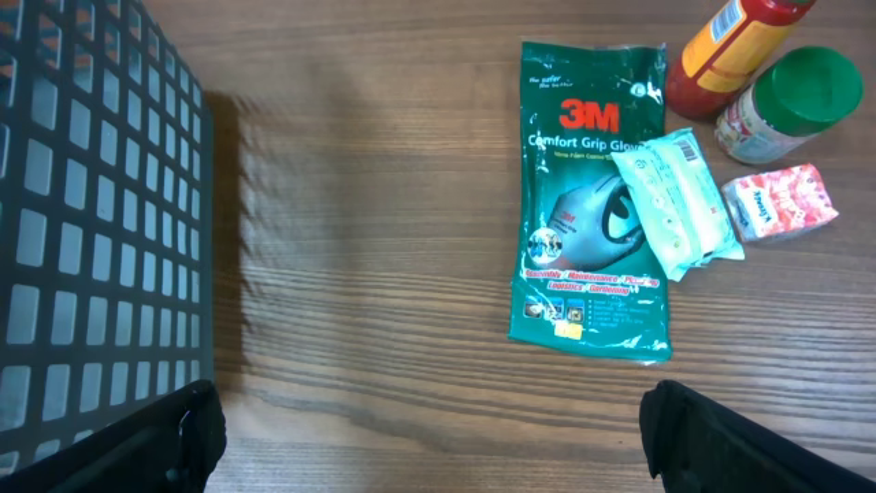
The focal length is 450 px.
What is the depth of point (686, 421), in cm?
8.4
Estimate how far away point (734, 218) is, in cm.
39.2
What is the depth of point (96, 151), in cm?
26.0
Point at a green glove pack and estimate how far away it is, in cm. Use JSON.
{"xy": [589, 206], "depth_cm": 39.6}
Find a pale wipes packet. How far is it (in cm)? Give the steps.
Pixel: (680, 199)
Opposite edges: (651, 140), (703, 264)
Size in pixels = sqrt((703 - 651)**2 + (264 - 140)**2) = 134 px
Actual size ~ 11.5 cm
Distance from the camera = focal length * actual size / size in pixels = 450 * 11.5 / 134 = 38.6 cm
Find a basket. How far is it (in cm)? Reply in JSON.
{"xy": [96, 206], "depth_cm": 25.4}
